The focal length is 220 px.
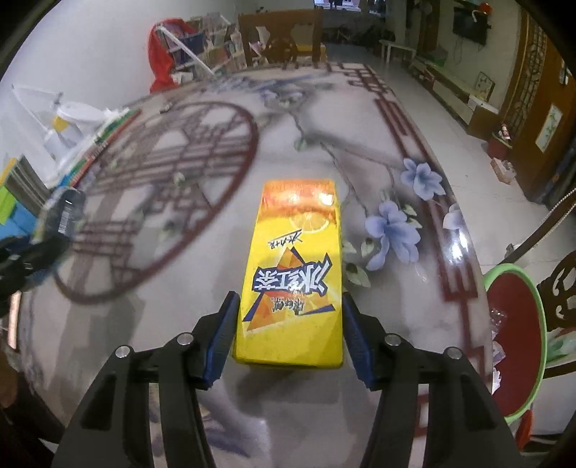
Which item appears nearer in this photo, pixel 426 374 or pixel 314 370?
pixel 426 374

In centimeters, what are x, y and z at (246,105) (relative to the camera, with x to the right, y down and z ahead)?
(-7.5, -24.5, 33.6)

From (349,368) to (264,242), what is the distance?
0.345 ft

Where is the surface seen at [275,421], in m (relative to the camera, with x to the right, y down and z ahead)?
(-0.009, 0.124, 0.117)

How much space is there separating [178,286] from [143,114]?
0.536 metres

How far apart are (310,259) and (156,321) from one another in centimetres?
14.5

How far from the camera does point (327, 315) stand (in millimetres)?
105

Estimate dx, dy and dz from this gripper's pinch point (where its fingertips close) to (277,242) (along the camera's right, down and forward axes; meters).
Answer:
(-0.007, -0.037, 0.006)

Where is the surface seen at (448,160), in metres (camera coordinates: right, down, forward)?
(1.248, -0.643, 1.312)

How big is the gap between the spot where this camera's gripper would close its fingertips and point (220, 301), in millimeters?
67

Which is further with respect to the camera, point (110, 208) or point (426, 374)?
point (110, 208)

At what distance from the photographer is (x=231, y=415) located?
12.0 cm

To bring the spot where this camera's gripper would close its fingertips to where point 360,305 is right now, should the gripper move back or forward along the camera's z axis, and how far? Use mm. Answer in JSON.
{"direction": "forward", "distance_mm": 26}

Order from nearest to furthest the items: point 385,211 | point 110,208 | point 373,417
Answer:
point 373,417, point 385,211, point 110,208

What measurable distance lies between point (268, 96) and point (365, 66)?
0.337m

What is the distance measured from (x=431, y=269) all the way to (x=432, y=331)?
2.11 inches

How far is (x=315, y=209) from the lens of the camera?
14.8cm

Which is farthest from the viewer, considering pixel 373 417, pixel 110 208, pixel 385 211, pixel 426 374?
pixel 110 208

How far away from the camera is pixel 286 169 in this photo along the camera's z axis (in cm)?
23.4

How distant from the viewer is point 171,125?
0.339 metres

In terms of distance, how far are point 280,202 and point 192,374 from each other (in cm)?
12.2

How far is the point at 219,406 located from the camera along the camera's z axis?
4.87 inches

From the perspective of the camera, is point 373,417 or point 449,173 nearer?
point 373,417

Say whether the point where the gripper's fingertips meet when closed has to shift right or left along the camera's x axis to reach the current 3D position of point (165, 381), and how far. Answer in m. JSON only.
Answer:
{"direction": "left", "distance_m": 0.040}

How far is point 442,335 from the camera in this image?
0.433ft

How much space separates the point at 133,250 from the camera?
0.201 m

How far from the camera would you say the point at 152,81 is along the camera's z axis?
707mm
